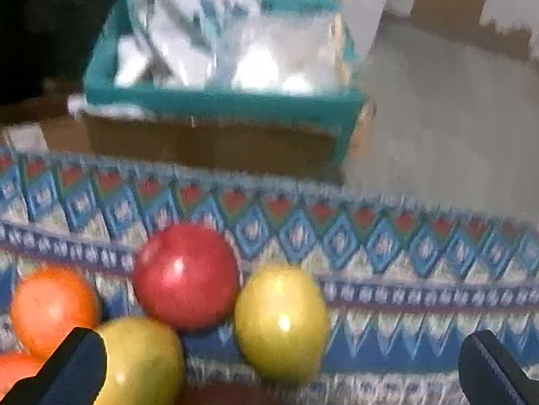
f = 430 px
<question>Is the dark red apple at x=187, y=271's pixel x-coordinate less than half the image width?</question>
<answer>yes</answer>
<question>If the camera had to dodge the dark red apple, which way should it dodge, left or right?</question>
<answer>right</answer>
